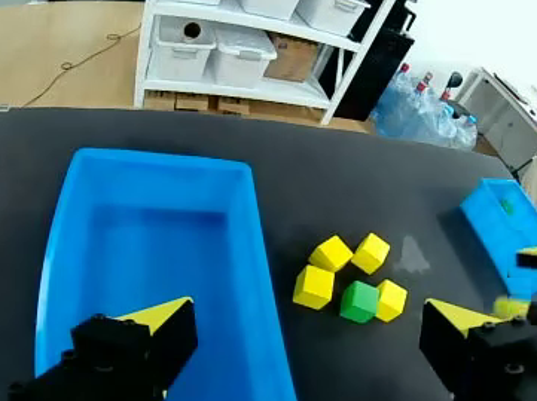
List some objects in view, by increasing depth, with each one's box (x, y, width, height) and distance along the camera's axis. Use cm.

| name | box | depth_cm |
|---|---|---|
| yellow cube | [293, 266, 42, 43] | 28.6 |
| green cube | [341, 281, 38, 43] | 29.1 |
| yellow cube | [376, 279, 32, 43] | 31.2 |
| yellow cube | [309, 236, 44, 37] | 31.9 |
| yellow cube | [351, 233, 39, 42] | 34.2 |
| white plastic storage box | [149, 18, 67, 62] | 129.6 |
| white plastic storage box | [211, 25, 66, 63] | 141.7 |
| cardboard box | [265, 33, 53, 49] | 167.8 |
| white metal shelf | [144, 70, 186, 40] | 180.4 |
| plastic water bottle | [370, 64, 44, 62] | 193.9 |

